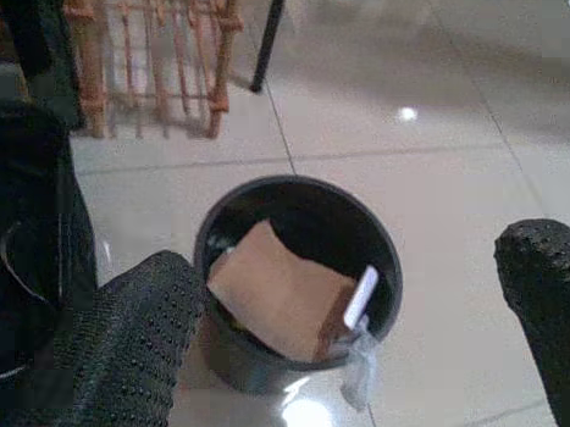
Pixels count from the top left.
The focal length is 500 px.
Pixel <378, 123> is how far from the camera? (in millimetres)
About 1025 millimeters
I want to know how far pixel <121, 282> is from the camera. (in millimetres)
About 83 millimeters
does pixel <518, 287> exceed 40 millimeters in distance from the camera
Yes
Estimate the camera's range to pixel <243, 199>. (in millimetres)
About 605 millimeters
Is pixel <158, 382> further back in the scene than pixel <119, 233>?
No
